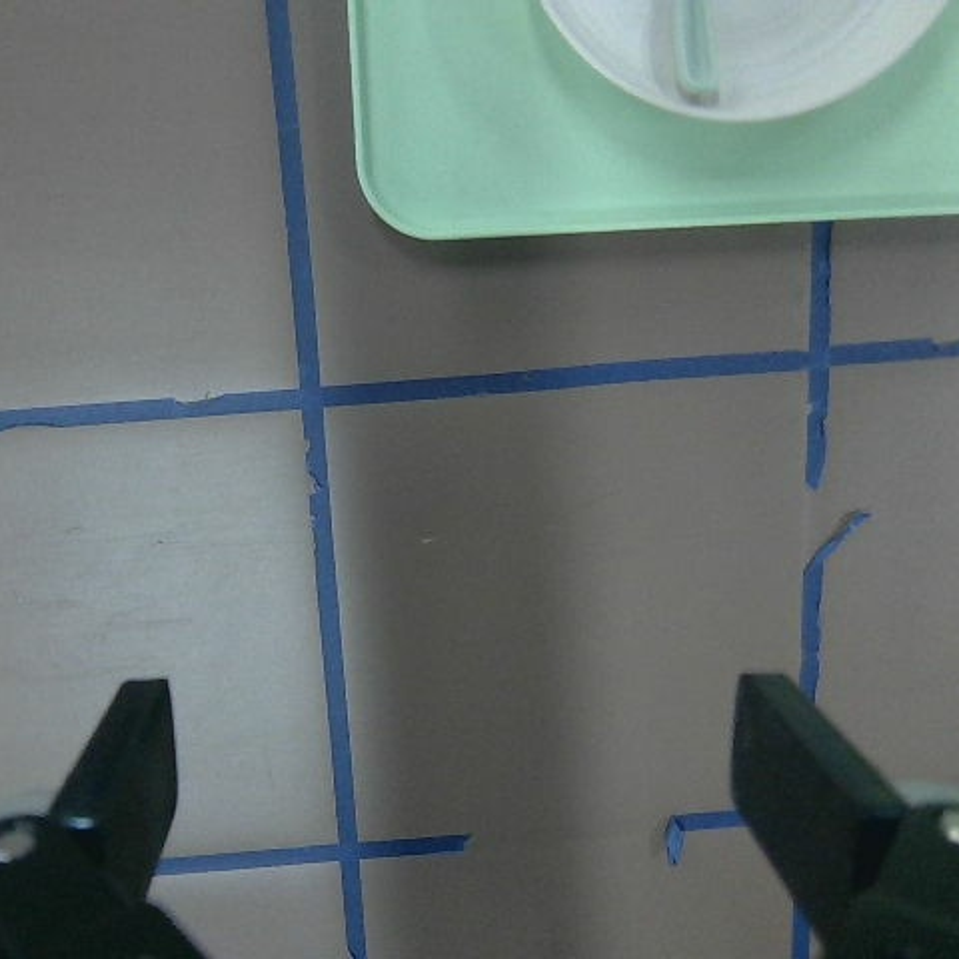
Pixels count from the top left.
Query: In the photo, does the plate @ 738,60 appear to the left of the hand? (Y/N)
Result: N
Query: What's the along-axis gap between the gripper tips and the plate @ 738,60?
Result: 29.3 cm
